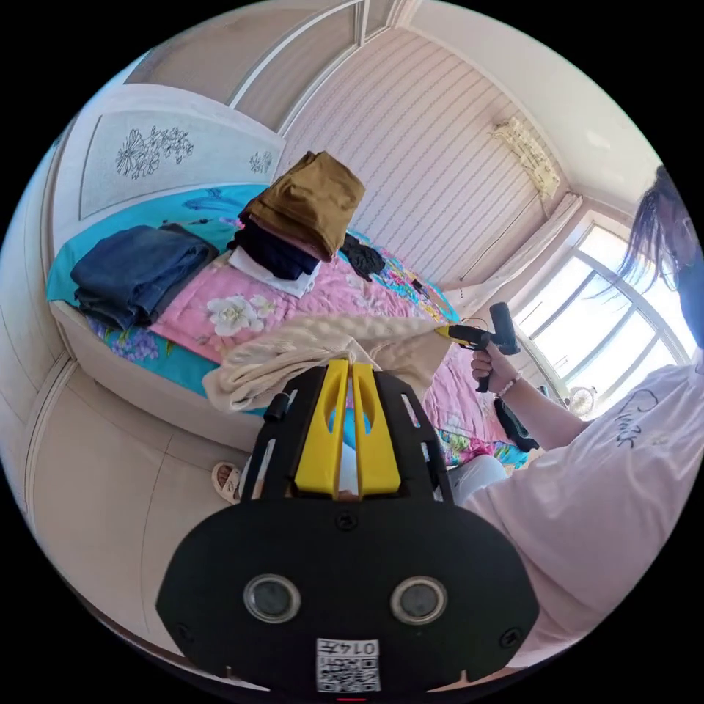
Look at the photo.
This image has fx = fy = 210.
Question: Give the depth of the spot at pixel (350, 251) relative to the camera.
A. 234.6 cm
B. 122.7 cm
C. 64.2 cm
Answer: B

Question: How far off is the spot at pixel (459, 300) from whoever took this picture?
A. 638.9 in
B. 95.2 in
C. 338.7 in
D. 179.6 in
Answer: B

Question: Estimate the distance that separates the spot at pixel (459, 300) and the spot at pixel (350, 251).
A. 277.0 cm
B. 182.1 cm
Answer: B

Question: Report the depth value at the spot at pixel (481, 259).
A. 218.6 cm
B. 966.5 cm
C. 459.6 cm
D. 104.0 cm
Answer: A

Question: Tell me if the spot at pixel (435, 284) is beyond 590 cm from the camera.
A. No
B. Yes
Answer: A

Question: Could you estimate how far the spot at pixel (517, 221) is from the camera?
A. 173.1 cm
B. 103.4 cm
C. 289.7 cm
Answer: A

